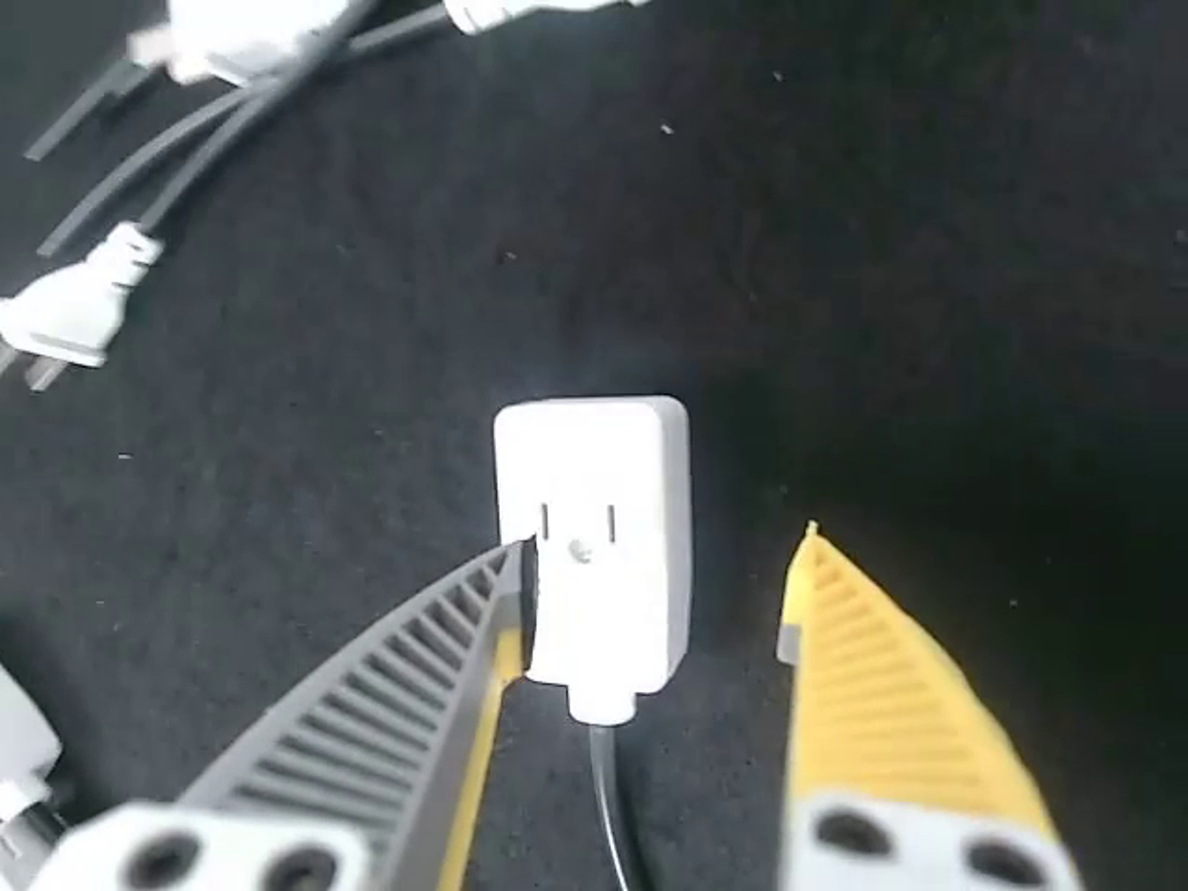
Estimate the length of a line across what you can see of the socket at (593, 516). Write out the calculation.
Actual size ≈ 5.7 cm
Edge pixels: (590, 400), (601, 725)
Apparent size = √((601 − 590)² + (725 − 400)²) = 325 px
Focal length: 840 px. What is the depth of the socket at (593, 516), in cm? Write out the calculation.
Depth = focal length × actual size / apparent size = 840 × 5.7 / 325 = 14.7 cm
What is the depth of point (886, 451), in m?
0.14
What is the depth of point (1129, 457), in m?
0.13
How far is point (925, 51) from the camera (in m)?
0.14
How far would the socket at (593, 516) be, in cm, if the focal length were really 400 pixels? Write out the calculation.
Depth = focal length × actual size / apparent size = 400 × 5.7 / 325 = 7.0 cm
